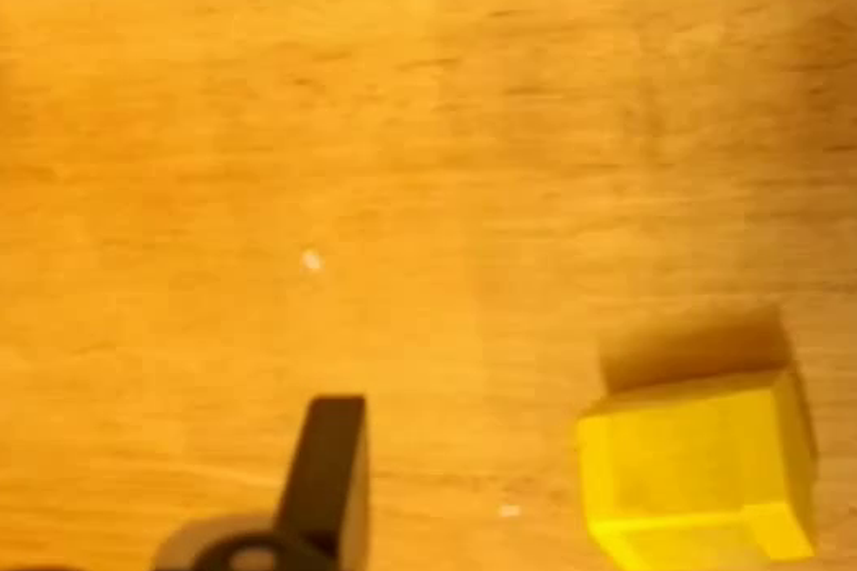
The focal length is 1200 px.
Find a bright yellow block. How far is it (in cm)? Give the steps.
Location: (697, 450)
Edge pixels: (688, 381), (709, 568)
Apparent size = √((709 − 688)² + (568 − 381)²) = 188 px
Physical size ≈ 3.7 cm
Distance = focal length × physical size ÷ apparent size = 1200 × 3.7 ÷ 188 = 23.6 cm
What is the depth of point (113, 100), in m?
0.267
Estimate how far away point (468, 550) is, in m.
0.299
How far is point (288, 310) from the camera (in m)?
0.280
